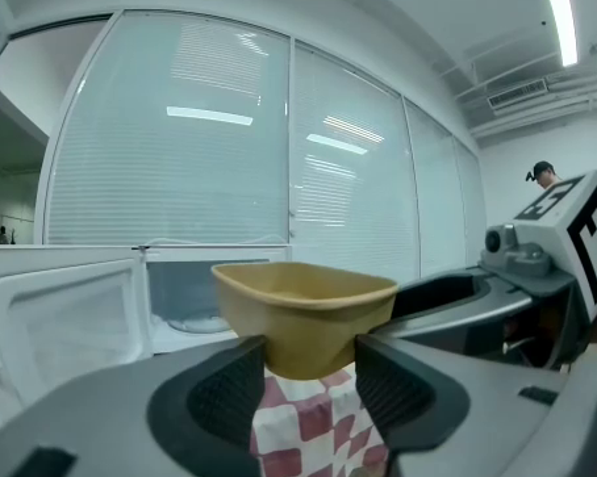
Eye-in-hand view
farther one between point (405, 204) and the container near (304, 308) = Point (405, 204).
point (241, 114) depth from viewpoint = 830 millimeters.
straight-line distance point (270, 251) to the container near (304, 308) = 387 millimeters.
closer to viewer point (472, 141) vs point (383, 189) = Point (383, 189).
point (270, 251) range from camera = 467 millimeters.
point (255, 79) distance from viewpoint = 866 millimeters.
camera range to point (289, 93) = 949 millimeters.
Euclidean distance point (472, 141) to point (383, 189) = 2695 millimeters.
